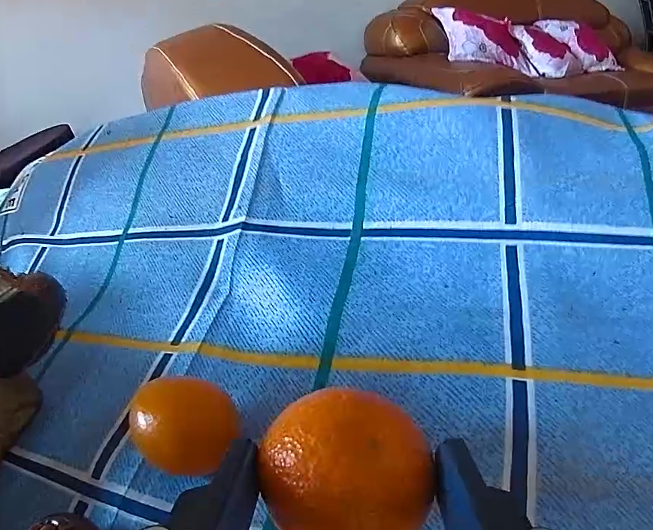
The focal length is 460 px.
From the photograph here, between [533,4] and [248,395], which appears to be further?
[533,4]

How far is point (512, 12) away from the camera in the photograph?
2.264 metres

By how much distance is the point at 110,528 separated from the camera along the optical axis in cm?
13.1

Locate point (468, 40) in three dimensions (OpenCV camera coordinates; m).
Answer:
(0.660, -1.103, 1.968)

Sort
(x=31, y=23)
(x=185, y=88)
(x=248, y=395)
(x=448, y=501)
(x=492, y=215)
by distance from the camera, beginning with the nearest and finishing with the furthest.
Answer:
(x=448, y=501) → (x=248, y=395) → (x=492, y=215) → (x=185, y=88) → (x=31, y=23)

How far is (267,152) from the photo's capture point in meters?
0.271

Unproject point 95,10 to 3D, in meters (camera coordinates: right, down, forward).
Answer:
(-1.126, -1.292, 1.810)

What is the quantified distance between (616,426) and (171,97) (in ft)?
4.506

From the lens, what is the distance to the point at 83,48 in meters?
1.889

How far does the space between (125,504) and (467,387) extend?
13.5 cm

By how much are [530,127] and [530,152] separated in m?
0.017

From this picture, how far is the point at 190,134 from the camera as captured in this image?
300mm

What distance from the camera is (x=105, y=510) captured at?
0.138 m

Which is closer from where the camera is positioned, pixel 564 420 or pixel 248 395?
pixel 564 420

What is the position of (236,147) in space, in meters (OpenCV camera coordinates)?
(-0.057, -0.075, 0.283)

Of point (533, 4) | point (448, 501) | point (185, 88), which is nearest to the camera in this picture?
point (448, 501)

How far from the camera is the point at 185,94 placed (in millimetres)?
1118

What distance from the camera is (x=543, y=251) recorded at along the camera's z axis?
202 millimetres

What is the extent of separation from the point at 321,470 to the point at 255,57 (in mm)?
1220

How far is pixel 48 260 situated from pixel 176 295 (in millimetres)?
131

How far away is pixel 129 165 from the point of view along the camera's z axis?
0.995 ft

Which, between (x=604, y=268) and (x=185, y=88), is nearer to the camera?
(x=604, y=268)

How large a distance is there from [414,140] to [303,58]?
72.08 inches
